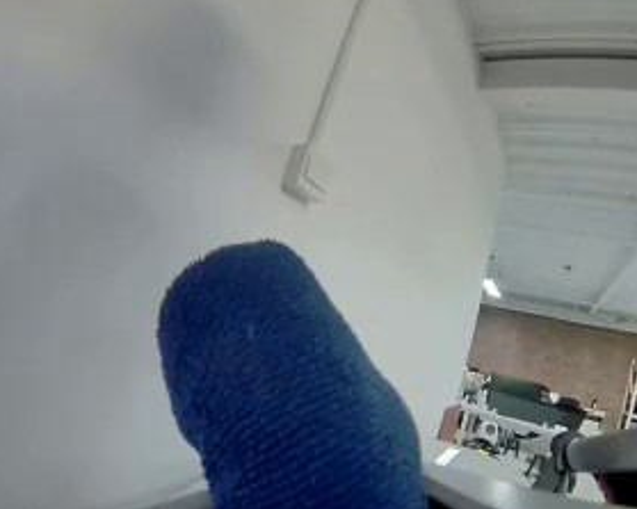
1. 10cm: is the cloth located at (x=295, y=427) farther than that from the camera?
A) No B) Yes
A
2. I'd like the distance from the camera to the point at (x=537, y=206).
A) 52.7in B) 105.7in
B
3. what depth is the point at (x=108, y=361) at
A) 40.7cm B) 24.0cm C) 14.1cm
A
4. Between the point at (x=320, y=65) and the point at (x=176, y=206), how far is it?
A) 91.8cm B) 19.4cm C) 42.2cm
C
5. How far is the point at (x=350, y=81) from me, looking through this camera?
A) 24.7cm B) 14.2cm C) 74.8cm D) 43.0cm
C
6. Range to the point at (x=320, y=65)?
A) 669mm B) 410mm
A
